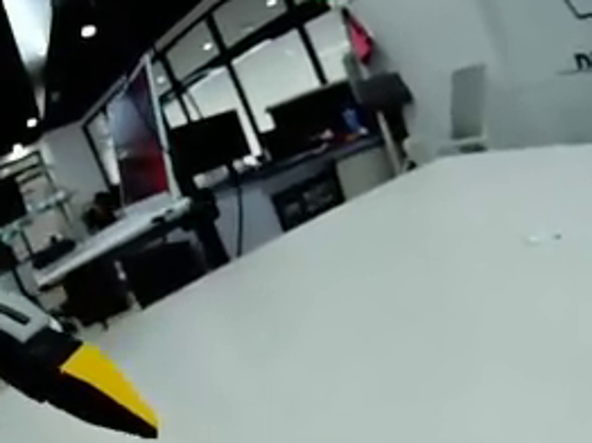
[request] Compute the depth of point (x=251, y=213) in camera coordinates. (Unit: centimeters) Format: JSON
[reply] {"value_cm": 209.2}
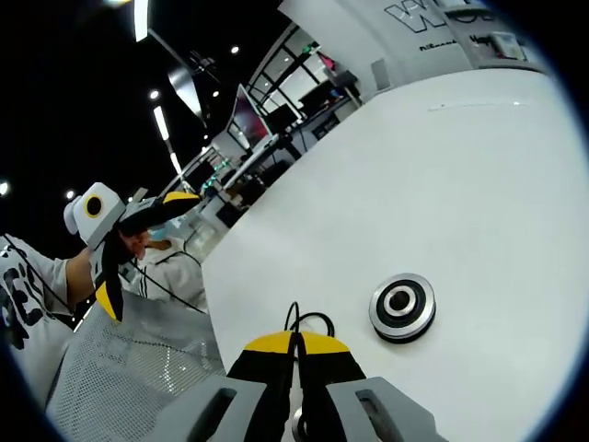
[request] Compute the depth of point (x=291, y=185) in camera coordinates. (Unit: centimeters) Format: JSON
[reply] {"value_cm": 47.2}
